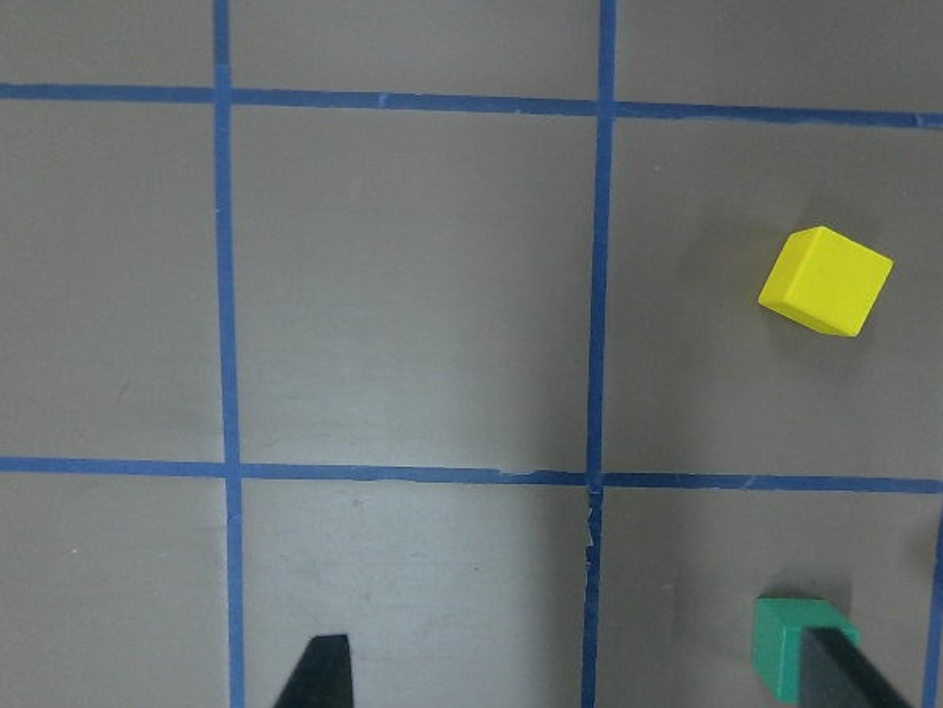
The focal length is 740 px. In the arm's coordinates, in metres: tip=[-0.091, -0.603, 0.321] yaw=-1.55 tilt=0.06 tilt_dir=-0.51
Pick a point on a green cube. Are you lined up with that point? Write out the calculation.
Green cube: at (781, 619)
Spot straight below the gripper: (520, 439)
Gap right in the image ≈ 0.162 m
Gap up in the image ≈ -0.115 m
Image right, in the arm's axes = (cos(yaw), sin(yaw)) = (cos(-1.55), sin(-1.55)) = (0.021, -1.000)
Image up, in the arm's axes = (-sin(yaw), cos(yaw)) = (1.000, 0.021)
Move = gap right × image right + gap up × image up = 0.162 × (0.021, -1.000) + (-0.115) × (1.000, 0.021) = (-0.112, -0.164) m
New position = tip + move = (-0.091, -0.603) + (-0.112, -0.164) = (-0.203, -0.767) m
Distance to move = √((-0.112)² + (-0.164)²) = 0.199 m
Lined up (within 0.02 m)? 0.199 ≥ 0.02, so no
